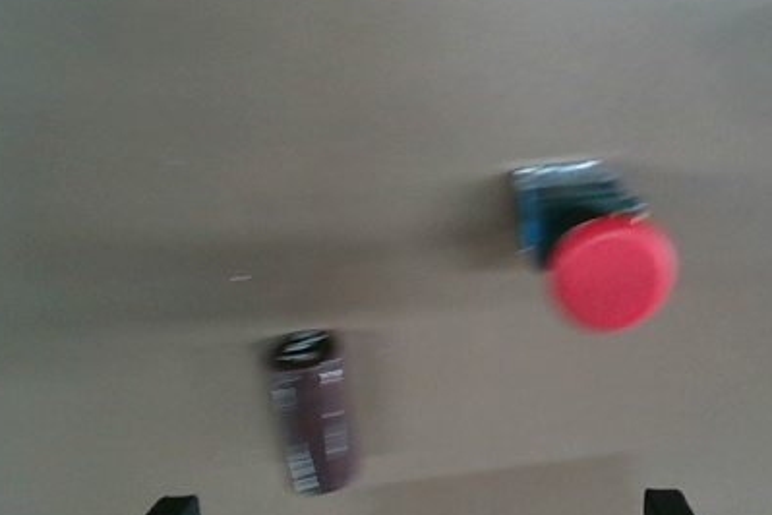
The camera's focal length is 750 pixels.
Since the button won't move, the small dark cylinder must go to the right in the image to meet it.
The answer for where the button is vertically in the image relative to the small dark cylinder is up.
